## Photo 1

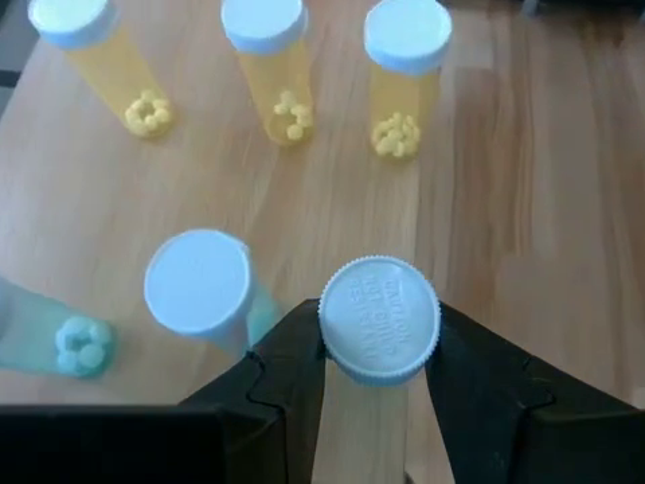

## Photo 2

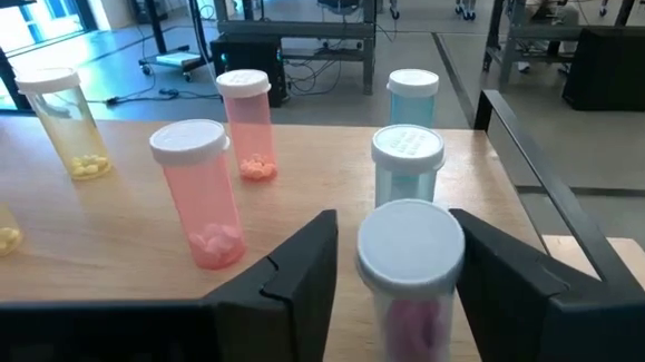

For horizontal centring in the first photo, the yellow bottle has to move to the right.
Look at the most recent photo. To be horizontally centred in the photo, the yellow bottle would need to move right.
